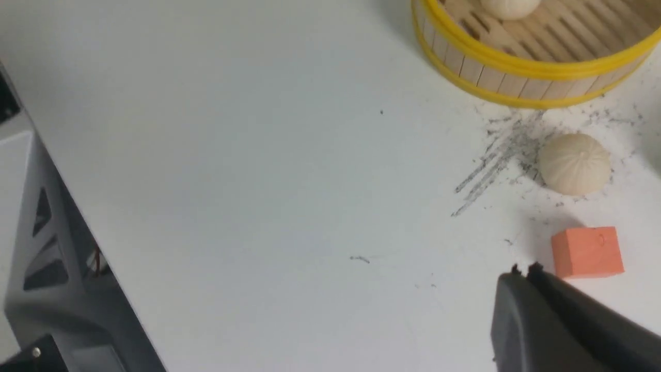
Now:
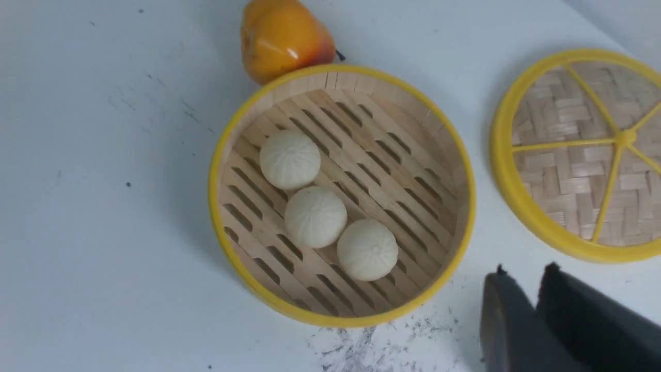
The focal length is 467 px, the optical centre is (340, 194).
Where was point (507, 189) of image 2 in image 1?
out of view
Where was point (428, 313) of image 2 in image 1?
[609, 105]
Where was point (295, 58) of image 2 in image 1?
out of view
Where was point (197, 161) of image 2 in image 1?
out of view
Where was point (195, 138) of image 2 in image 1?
out of view
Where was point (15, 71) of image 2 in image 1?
out of view
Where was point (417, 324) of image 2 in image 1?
[595, 113]
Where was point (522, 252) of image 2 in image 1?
out of view
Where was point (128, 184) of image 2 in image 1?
out of view
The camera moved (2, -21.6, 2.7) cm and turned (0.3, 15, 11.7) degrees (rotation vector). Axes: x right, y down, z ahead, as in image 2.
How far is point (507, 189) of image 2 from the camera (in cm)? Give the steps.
In image 1: out of view, so can't triangulate
Estimated depth ≈ 44.2 cm
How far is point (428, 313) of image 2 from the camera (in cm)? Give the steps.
In image 1: (609, 105)
Lens distortion: small
With the camera's turn undone = (609, 105) rotated by (-0.3, -15, -11.7) degrees = (445, 80)
Disparity in y = 80 − 313 = -233 px
Pixels from centre = 80 − 194 = -114 px
Depth = (focal length × move down − pixels from centre × move ahead) ÷ disparity = (467 × (-21.6) − (-114) × 2.7) ÷ (-233) = (-10087.2 − (-307.8)) ÷ (-233) = -9779.4 ÷ (-233) = 42.0 cm
